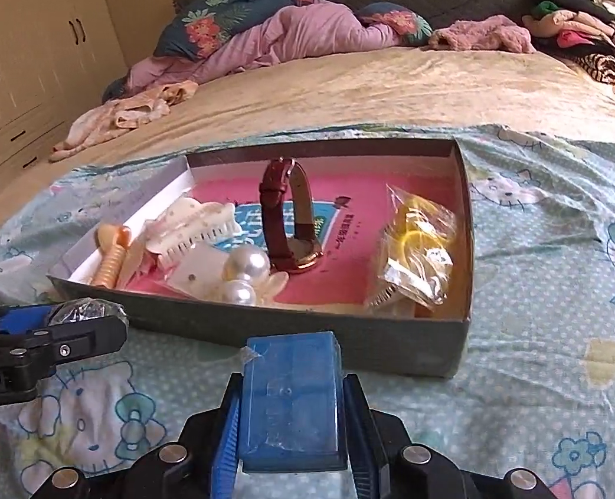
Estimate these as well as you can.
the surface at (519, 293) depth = 18.8 centimeters.
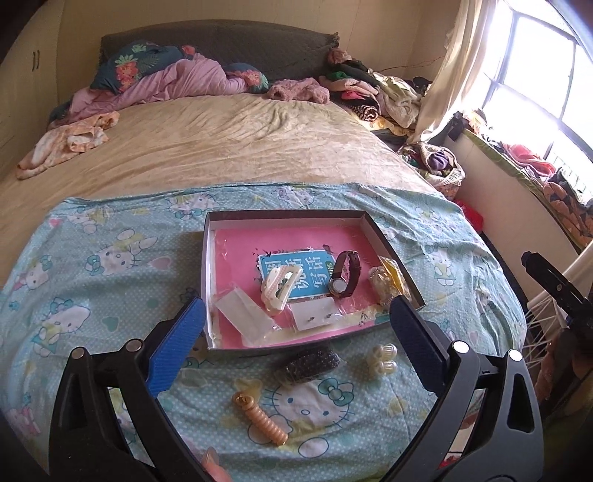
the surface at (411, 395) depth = 22.7 centimeters.
